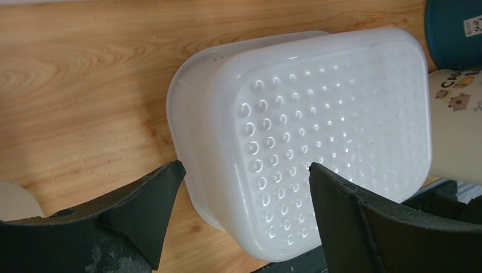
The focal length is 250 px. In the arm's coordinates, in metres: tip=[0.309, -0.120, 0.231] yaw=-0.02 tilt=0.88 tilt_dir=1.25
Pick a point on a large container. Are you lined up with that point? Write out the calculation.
Large container: at (288, 100)
Where the gripper would land if it went straight down: (211, 151)
Offset right in the picture ≈ 0.070 m
Offset up in the picture ≈ 0.049 m
Picture right, in the arm's axes = (cos(yaw), sin(yaw)) = (cos(-0.02), sin(-0.02)) = (1.000, -0.020)
Picture up, in the arm's axes = (-sin(yaw), cos(yaw)) = (0.020, 1.000)
Move = offset right × picture right + offset up × picture up = 0.070 × (1.000, -0.020) + 0.049 × (0.020, 1.000) = (0.071, 0.048) m
Target = tip + move = (0.309, -0.120) + (0.071, 0.048) = (0.380, -0.072) m
Distance to move = √(0.071² + 0.048²) = 0.086 m
Lined up (within 0.02 m)? 0.086 ≥ 0.02, so no
